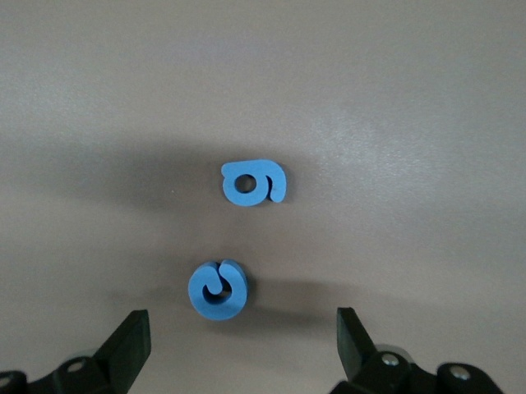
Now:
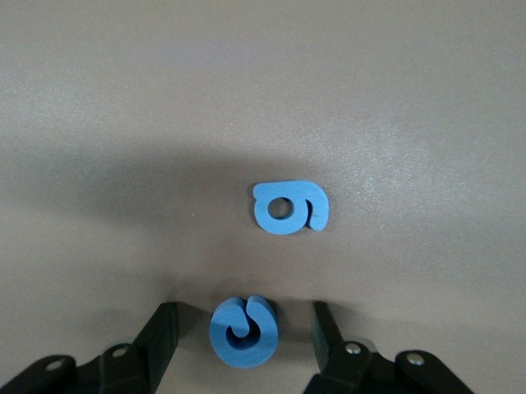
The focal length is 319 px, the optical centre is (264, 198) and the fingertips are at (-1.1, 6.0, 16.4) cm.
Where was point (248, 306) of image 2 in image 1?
[221, 268]
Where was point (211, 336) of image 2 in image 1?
[190, 294]
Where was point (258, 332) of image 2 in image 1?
[230, 290]
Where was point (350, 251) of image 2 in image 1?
[309, 221]
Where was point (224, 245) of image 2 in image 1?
[200, 216]
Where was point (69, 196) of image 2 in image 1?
[66, 178]
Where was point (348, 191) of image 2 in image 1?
[304, 168]
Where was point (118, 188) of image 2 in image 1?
[108, 170]
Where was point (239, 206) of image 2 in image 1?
[211, 183]
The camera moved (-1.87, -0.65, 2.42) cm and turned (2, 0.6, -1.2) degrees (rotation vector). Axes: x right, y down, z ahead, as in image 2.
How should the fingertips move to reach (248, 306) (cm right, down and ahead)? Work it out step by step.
Match in image 1: (221, 268)
Lens distortion: small
With the camera's turn undone = (221, 268) rotated by (-2, -0.6, 1.2) degrees = (216, 279)
Parallax in x = 216 - 248 = -32 px
Pixels from centre = 216 - 264 = -48 px
Depth = (focal length × move right - pixels from centre × move ahead) / parallax = (319 × (-1.87) - (-48) × 2.42) / (-32) = (-596.53 - (-116.16)) / (-32) = -480.37 / (-32) = 15.0 cm
Right of the camera = (x - centre x) × depth / focal length = (248 - 264) × 15.0 / 319 = -0.8 cm
Down from the camera = (y - centre y) × depth / focal length = (306 - 198) × 15.0 / 319 = 5.1 cm
Offset = (right, down, depth) - fingertips = (-0.8, 5.1, 15.0) - (-1.1, 6.0, 16.4) = (0.3, -0.9, -1.4) cm
Would closing now pinch that exact spot? maybe
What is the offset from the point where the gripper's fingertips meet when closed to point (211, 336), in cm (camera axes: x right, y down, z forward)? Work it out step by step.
Match in image 1: (190, 294)
Lens distortion: small
With the camera's turn undone = (190, 294) rotated by (-2, -0.6, 1.2) degrees = (183, 305)
Parallax in y = 305 - 336 = -31 px
Pixels from centre = 305 - 198 = 107 px
Depth = (focal length × move down - pixels from centre × move ahead) / parallax = (319 × (-0.65) - 107 × 2.42) / (-31) = (-207.35 - 258.94) / (-31) = -466.29 / (-31) = 15.0 cm
Right of the camera = (x - centre x) × depth / focal length = (211 - 264) × 15.0 / 319 = -2.5 cm
Down from the camera = (y - centre y) × depth / focal length = (336 - 198) × 15.0 / 319 = 6.5 cm
Offset = (right, down, depth) - fingertips = (-2.5, 6.5, 15.0) - (-1.1, 6.0, 16.4) = (-1.4, 0.5, -1.4) cm
Would closing now pinch that exact spot? yes
